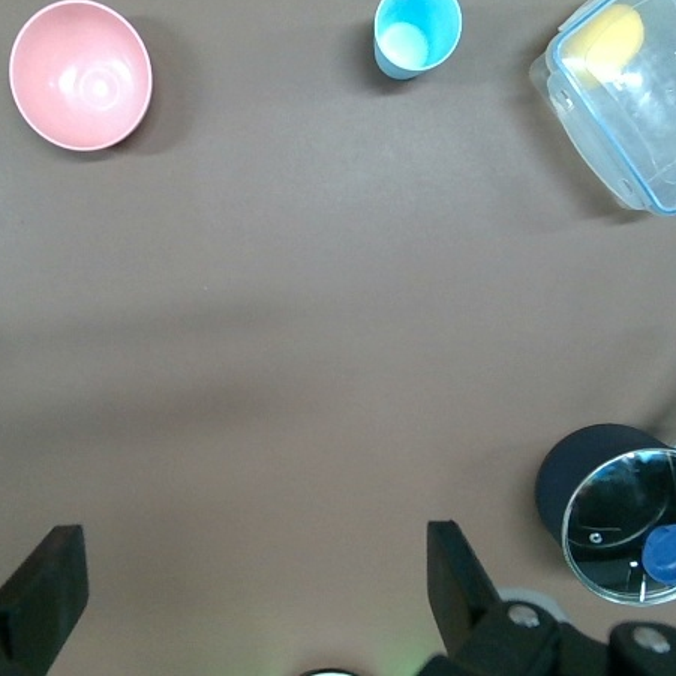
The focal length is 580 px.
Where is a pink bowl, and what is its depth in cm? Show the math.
Location: (81, 83)
Edge pixels: (30, 125), (130, 25)
Span in pixels = √((130 − 30)² + (125 − 25)²) = 141 px
True span ≈ 13.4 cm
Depth = focal length × true span / span in pixels = 580 × 13.4 / 141 = 55.1 cm
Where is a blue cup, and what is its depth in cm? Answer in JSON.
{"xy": [418, 20], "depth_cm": 55.6}
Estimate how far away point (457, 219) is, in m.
0.609
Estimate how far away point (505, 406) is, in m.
0.645
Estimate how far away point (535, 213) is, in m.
0.607
